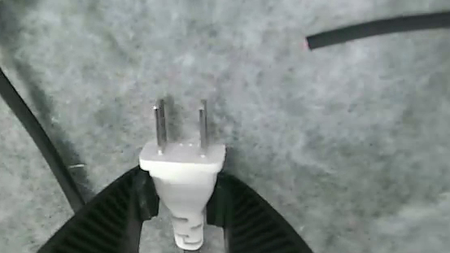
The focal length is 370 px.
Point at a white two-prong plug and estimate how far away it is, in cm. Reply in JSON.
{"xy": [184, 167], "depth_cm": 11.2}
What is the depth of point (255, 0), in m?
0.096
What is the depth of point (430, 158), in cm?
11.2
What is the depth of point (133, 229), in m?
0.103
